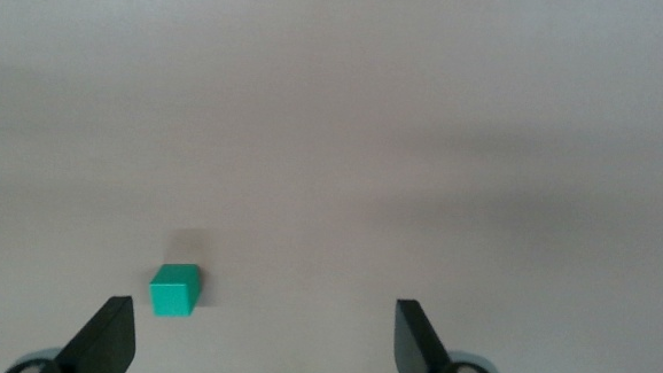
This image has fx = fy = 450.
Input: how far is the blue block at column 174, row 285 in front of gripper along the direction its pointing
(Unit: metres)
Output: The forward distance from the fingertips along the approach axis to the blue block at column 174, row 285 is 0.38 meters.
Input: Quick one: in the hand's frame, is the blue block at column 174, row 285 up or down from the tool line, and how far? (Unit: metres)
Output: The gripper's vertical error to the blue block at column 174, row 285, expressed in its own frame, is 0.16 meters down.
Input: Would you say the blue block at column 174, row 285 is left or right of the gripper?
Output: Aligning the TCP with the blue block at column 174, row 285 requires a shift to the left.
